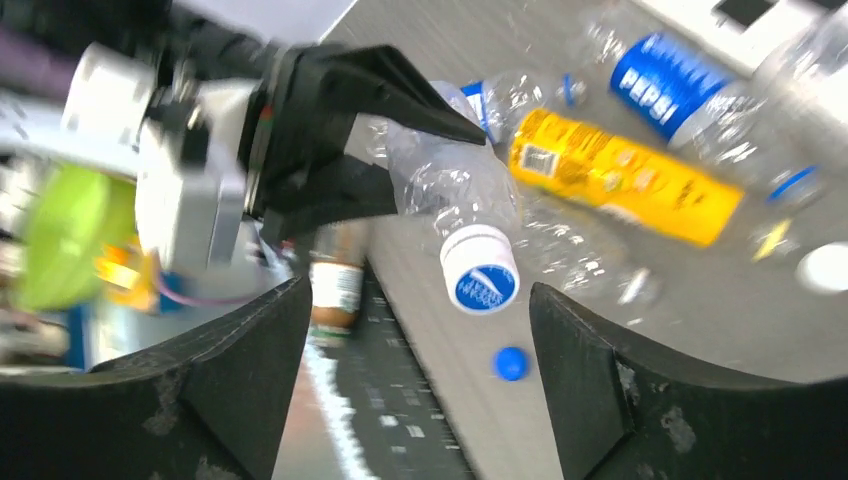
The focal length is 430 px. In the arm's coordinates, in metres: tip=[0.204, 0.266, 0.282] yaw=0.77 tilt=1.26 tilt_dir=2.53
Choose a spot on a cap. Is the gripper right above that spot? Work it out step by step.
Cap: at (478, 262)
Where the gripper would land: (455, 303)
Offset right in the image ≈ 0.013 m
Offset up in the image ≈ 0.014 m
Image right, in the arm's axes = (cos(yaw), sin(yaw)) = (cos(0.77), sin(0.77)) = (0.718, 0.696)
Image up, in the arm's axes = (-sin(yaw), cos(yaw)) = (-0.696, 0.718)
Move = offset right × image right + offset up × image up = 0.013 × (0.718, 0.696) + 0.014 × (-0.696, 0.718) = (0.000, 0.019) m
New position = tip + move = (0.204, 0.266) + (0.000, 0.019) = (0.204, 0.285) m
Length of the move = √(0.000² + 0.019²) = 0.019 m
Lined up (within 0.02 m)? 0.019 < 0.02, so yes
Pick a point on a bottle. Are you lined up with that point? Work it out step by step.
Bottle: at (699, 105)
Where the gripper would land: (455, 303)
Offset right in the image ≈ 0.118 m
Offset up in the image ≈ 0.163 m
Image right, in the arm's axes = (cos(yaw), sin(yaw)) = (cos(0.77), sin(0.77)) = (0.718, 0.696)
Image up, in the arm's axes = (-sin(yaw), cos(yaw)) = (-0.696, 0.718)
Move = offset right × image right + offset up × image up = 0.118 × (0.718, 0.696) + 0.163 × (-0.696, 0.718) = (-0.029, 0.199) m
New position = tip + move = (0.204, 0.266) + (-0.029, 0.199) = (0.175, 0.465) m
Length of the move = √((-0.029)² + 0.199²) = 0.201 m
Lined up (within 0.02 m)? 0.201 ≥ 0.02, so no
